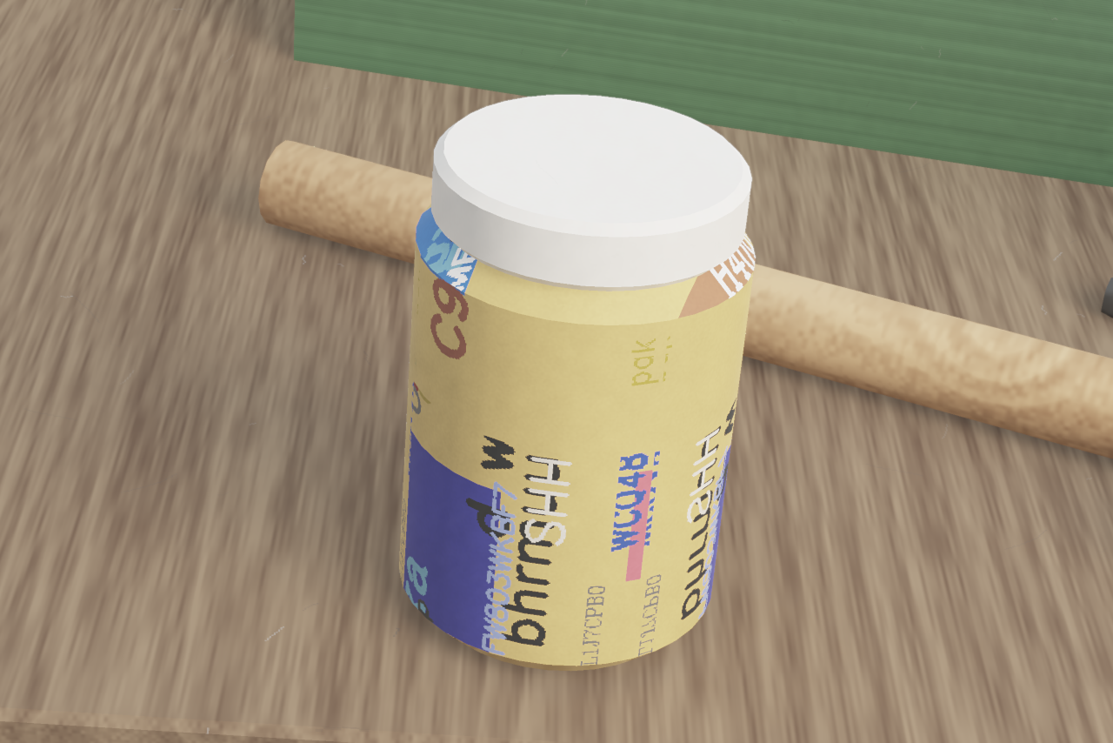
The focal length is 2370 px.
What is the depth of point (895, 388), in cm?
61.8
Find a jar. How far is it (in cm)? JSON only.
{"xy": [573, 378], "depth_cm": 47.2}
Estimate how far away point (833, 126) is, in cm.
76.7
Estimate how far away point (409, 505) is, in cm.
51.6
